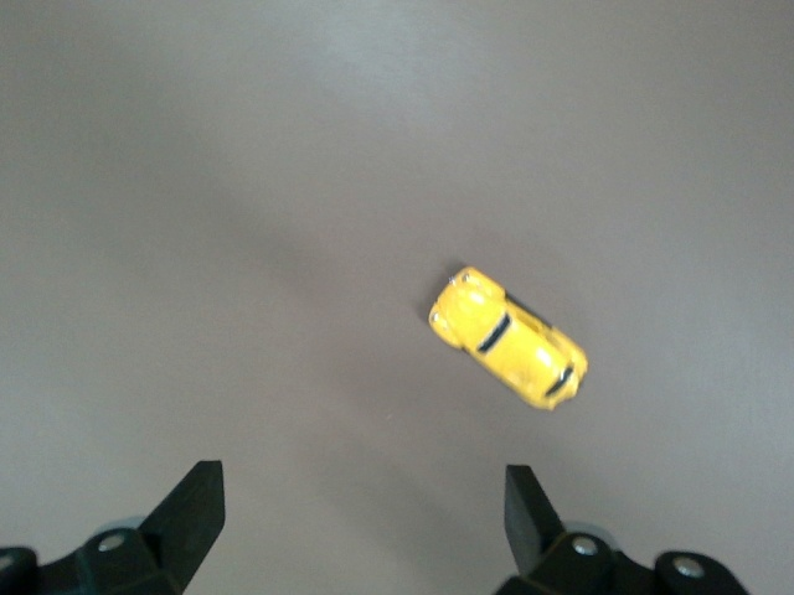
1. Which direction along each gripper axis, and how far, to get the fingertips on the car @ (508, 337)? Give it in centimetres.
My fingers reach the car @ (508, 337) once I move 7 cm right, 2 cm up and 12 cm forward.
